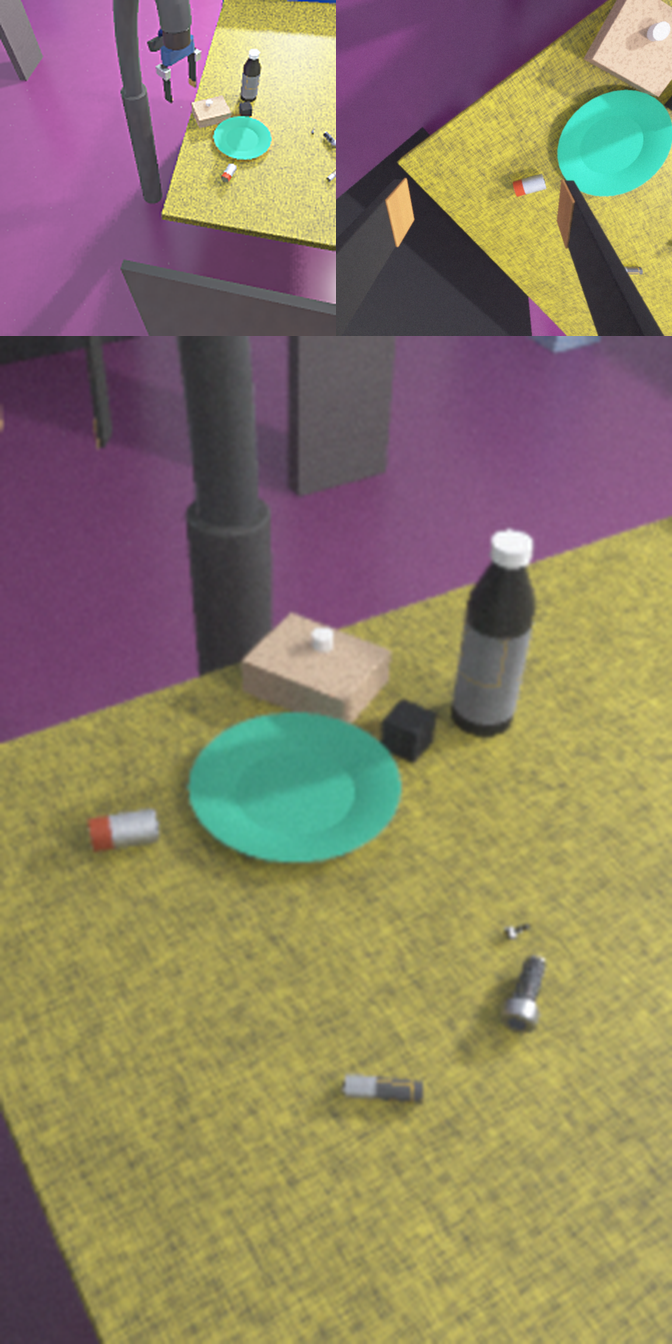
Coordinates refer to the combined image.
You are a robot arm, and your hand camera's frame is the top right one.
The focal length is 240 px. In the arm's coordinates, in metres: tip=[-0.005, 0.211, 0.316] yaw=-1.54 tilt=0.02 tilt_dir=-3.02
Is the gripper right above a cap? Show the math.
Cap: at (658, 31)
Spot straight below the gripper: (498, 103)
Error right in the picture ≈ 0.181 m
Error up in the picture ≈ 0.087 m
Picture right, in the arm's axes = (cos(yaw), sin(yaw)) = (cos(-1.54), sin(-1.54)) = (0.031, -1.000)
Picture up, in the arm's axes = (-sin(yaw), cos(yaw)) = (1.000, 0.031)
Move = error right × picture right + error up × picture up = 0.181 × (0.031, -1.000) + 0.087 × (1.000, 0.031) = (0.093, -0.178) m
Target = tip + move = (-0.005, 0.211) + (0.093, -0.178) = (0.088, 0.033) m
Distance to move = √(0.093² + (-0.178)²) = 0.201 m
Lined up (within 0.02 m)? 0.201 ≥ 0.02, so no
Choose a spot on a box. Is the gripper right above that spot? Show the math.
Box: at (640, 53)
Spot straight below the gripper: (498, 103)
Error right in the picture ≈ 0.172 m
Error up in the picture ≈ 0.066 m
Picture right, in the arm's axes = (cos(yaw), sin(yaw)) = (cos(-1.54), sin(-1.54)) = (0.031, -1.000)
Picture up, in the arm's axes = (-sin(yaw), cos(yaw)) = (1.000, 0.031)
Move = error right × picture right + error up × picture up = 0.172 × (0.031, -1.000) + 0.066 × (1.000, 0.031) = (0.071, -0.170) m
Target = tip + move = (-0.005, 0.211) + (0.071, -0.170) = (0.066, 0.041) m
Distance to move = √(0.071² + (-0.170)²) = 0.184 m
Lined up (within 0.02 m)? 0.184 ≥ 0.02, so no
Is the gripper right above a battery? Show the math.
Battery: at (529, 185)
Spot straight below the gripper: (498, 103)
Error right in the picture ≈ 0.049 m
Error up in the picture ≈ -0.123 m
Picture right, in the arm's axes = (cos(yaw), sin(yaw)) = (cos(-1.54), sin(-1.54)) = (0.031, -1.000)
Picture up, in the arm's axes = (-sin(yaw), cos(yaw)) = (1.000, 0.031)
Move = error right × picture right + error up × picture up = 0.049 × (0.031, -1.000) + (-0.123) × (1.000, 0.031) = (-0.121, -0.053) m
Target = tip + move = (-0.005, 0.211) + (-0.121, -0.053) = (-0.126, 0.158) m
Distance to move = √((-0.121)² + (-0.053)²) = 0.132 m
Lined up (within 0.02 m)? 0.132 ≥ 0.02, so no
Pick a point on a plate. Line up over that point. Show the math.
Plate: at (615, 142)
Spot straight below the gripper: (498, 103)
Error right in the picture ≈ 0.181 m
Error up in the picture ≈ -0.059 m
Picture right, in the arm's axes = (cos(yaw), sin(yaw)) = (cos(-1.54), sin(-1.54)) = (0.031, -1.000)
Picture up, in the arm's axes = (-sin(yaw), cos(yaw)) = (1.000, 0.031)
Move = error right × picture right + error up × picture up = 0.181 × (0.031, -1.000) + (-0.059) × (1.000, 0.031) = (-0.053, -0.183) m
Target = tip + move = (-0.005, 0.211) + (-0.053, -0.183) = (-0.058, 0.028) m
Distance to move = √((-0.053)² + (-0.183)²) = 0.191 m
Lined up before the move (within 0.02 m)? 0.191 ≥ 0.02, so no
